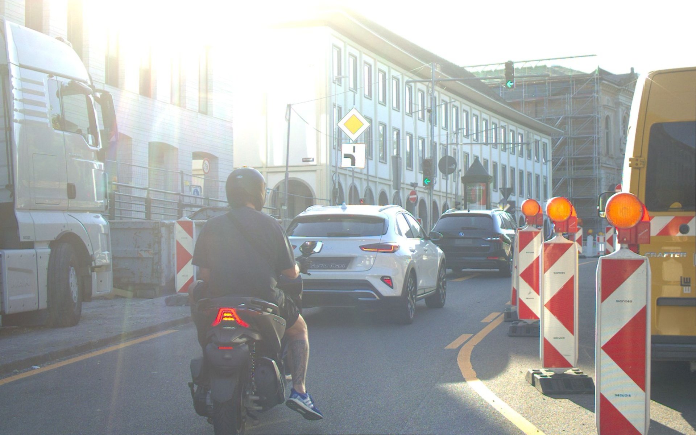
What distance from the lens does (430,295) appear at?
1608cm

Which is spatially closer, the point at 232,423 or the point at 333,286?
the point at 232,423

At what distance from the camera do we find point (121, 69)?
1537 inches

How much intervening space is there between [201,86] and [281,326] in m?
37.4

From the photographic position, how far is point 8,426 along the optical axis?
8.39m

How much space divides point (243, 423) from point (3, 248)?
7143 millimetres

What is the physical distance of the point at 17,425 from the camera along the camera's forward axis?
8.47m

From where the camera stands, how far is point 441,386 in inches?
401

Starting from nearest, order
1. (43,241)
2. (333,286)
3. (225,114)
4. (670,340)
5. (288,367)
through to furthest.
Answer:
(670,340)
(288,367)
(43,241)
(333,286)
(225,114)

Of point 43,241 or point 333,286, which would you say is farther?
point 333,286

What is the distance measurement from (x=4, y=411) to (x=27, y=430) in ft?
2.46

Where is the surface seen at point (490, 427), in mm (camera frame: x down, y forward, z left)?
(1426, 8298, -969)

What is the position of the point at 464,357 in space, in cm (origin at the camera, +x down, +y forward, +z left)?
(139, 1210, -116)

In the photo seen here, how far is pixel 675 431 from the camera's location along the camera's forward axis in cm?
825

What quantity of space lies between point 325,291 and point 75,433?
686 centimetres

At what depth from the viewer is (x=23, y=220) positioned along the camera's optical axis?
13248 mm

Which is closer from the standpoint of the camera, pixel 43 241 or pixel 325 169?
pixel 43 241

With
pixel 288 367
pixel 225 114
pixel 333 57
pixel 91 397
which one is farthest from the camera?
pixel 333 57

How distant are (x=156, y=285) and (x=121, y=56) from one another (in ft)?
64.7

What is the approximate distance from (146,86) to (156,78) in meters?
1.63

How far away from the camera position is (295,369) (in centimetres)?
835

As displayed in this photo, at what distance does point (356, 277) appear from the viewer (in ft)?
48.1

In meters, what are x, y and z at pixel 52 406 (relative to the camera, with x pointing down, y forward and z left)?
(1.42, 9.17, 2.17)
